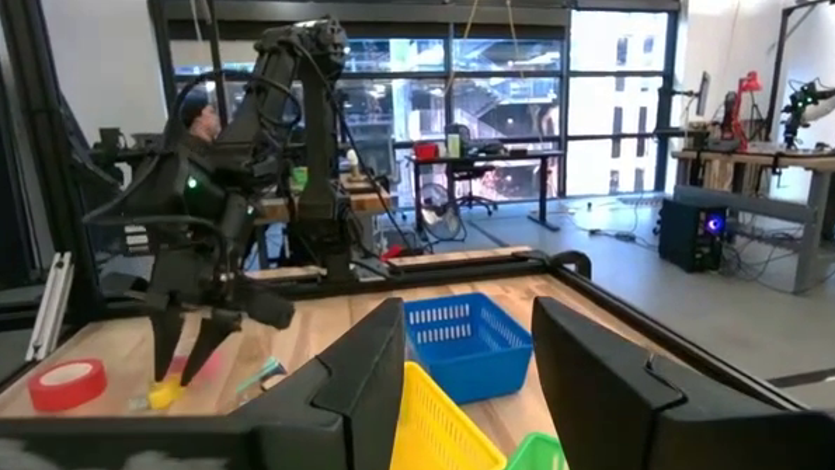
range to the yellow basket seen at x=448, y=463 from gripper tips: 0.280 m.
